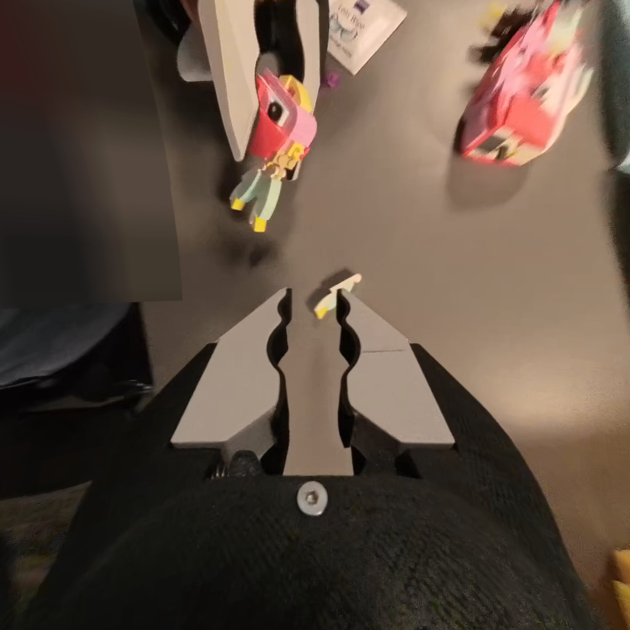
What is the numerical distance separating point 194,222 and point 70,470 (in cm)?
31.5

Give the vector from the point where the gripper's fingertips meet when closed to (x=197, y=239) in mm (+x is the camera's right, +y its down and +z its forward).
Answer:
(-91, -45, 51)

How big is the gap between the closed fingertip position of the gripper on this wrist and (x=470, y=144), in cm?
13.1

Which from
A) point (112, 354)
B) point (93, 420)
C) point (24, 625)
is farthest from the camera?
point (112, 354)

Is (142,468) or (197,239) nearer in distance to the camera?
(142,468)

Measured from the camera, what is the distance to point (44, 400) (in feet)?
1.029

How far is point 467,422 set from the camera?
0.068 meters

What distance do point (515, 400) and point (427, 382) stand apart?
0.459ft

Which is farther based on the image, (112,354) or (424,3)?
(112,354)

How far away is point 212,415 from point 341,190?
172mm

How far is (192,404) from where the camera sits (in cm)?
7.3

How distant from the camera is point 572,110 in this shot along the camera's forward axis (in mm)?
166

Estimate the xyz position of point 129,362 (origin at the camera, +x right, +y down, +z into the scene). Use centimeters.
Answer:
(-23.5, 6.1, 33.6)

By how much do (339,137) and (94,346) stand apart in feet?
1.118

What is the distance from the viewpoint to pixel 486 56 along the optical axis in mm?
174

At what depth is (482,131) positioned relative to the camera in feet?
0.493

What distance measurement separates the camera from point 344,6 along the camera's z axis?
18.5 centimetres

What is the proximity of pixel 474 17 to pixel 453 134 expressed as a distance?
7.6 centimetres

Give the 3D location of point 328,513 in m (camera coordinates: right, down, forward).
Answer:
(0.002, 0.036, 0.048)

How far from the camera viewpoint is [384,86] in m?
0.184

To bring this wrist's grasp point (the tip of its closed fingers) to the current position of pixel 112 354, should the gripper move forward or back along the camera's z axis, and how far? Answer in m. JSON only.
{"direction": "forward", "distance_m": 0.167}

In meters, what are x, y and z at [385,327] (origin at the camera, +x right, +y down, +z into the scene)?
(0.028, 0.005, 0.104)

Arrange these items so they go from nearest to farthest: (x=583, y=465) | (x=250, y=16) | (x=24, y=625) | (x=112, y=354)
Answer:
(x=24, y=625) → (x=250, y=16) → (x=583, y=465) → (x=112, y=354)

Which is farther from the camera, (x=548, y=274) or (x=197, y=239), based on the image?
(x=197, y=239)

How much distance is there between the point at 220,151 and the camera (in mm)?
202

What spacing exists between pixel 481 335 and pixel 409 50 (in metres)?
0.200

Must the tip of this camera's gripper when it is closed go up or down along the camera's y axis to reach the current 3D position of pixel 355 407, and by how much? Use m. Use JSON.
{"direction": "down", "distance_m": 0.039}
